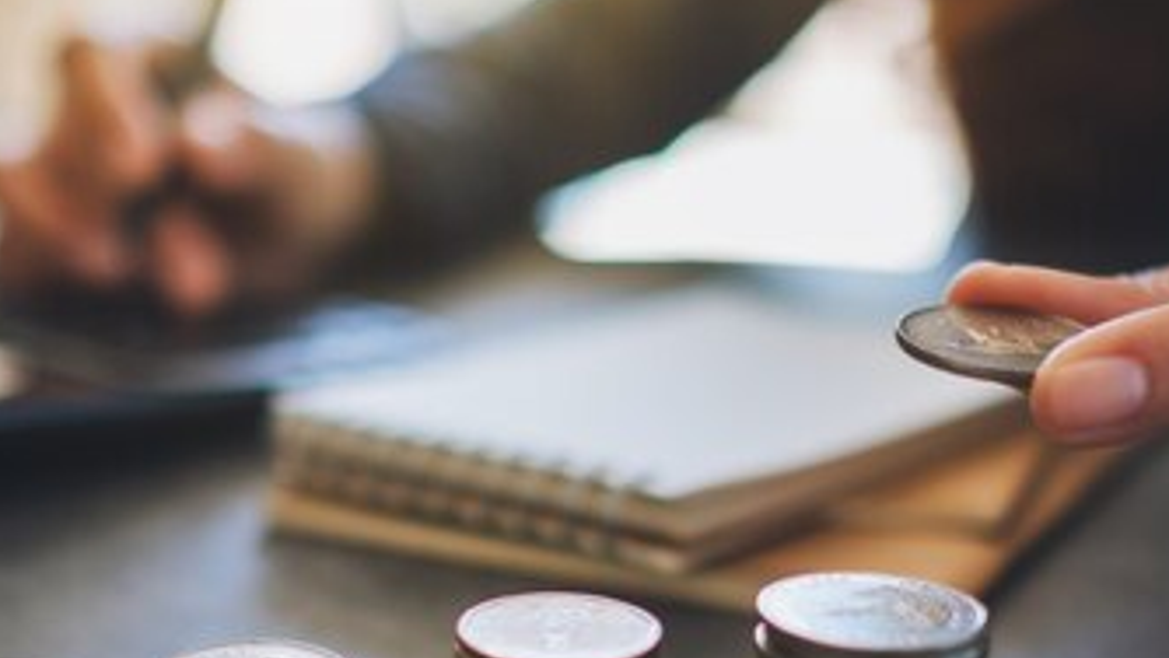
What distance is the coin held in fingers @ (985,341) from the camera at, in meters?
0.330 meters

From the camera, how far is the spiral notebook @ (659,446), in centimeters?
40.7 centimeters

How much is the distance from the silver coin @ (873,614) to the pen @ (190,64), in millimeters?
320 millimeters

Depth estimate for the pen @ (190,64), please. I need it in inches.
23.0 inches

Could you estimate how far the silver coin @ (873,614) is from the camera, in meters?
0.308 meters

